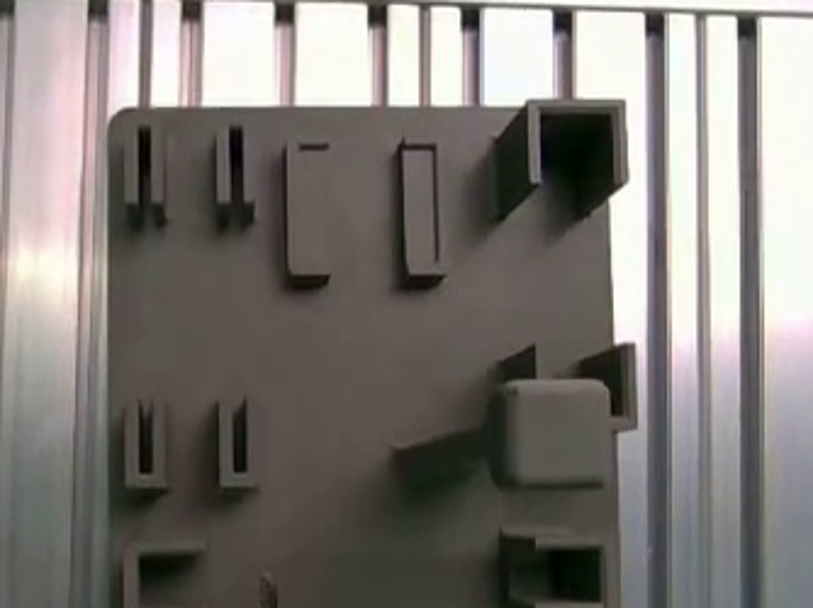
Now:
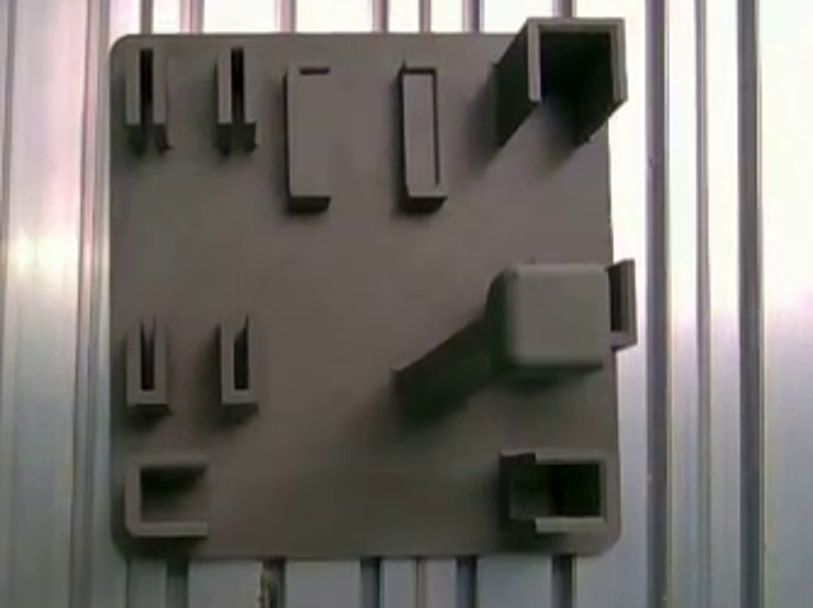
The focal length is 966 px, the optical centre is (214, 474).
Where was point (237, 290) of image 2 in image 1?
[236, 367]
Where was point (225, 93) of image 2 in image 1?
[223, 172]
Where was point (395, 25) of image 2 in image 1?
[395, 96]
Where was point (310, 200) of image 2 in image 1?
[309, 278]
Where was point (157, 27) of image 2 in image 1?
[155, 100]
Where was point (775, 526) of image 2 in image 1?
[775, 603]
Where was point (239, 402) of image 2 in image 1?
[238, 485]
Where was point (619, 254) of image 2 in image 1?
[619, 336]
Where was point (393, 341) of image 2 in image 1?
[392, 418]
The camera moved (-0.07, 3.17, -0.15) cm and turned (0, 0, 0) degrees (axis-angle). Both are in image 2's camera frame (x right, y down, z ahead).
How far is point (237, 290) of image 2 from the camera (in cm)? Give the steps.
Match in image 1: (236, 367)
Lens distortion: small
Without the rotation = (236, 367) rotated by (0, 0, 0) degrees = (236, 367)
Shift in y = 367 − 290 = 77 px
Pixels from centre = 367 − 474 = -107 px
Depth = (focal length × move down − pixels from centre × move ahead) ÷ shift = (966 × 3.17 − (-107) × (-0.15)) ÷ 77 = (3062.22 − 16.05) ÷ 77 = 3046.17 ÷ 77 = 39.6 cm
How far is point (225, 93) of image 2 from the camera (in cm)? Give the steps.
Match in image 1: (223, 172)
Lens distortion: small
Without the rotation = (223, 172) rotated by (0, 0, 0) degrees = (223, 172)
Shift in y = 172 − 93 = 79 px
Pixels from centre = 172 − 474 = -302 px
Depth = (focal length × move down − pixels from centre × move ahead) ÷ shift = (966 × 3.17 − (-302) × (-0.15)) ÷ 79 = (3062.22 − 45.3) ÷ 79 = 3016.92 ÷ 79 = 38.2 cm
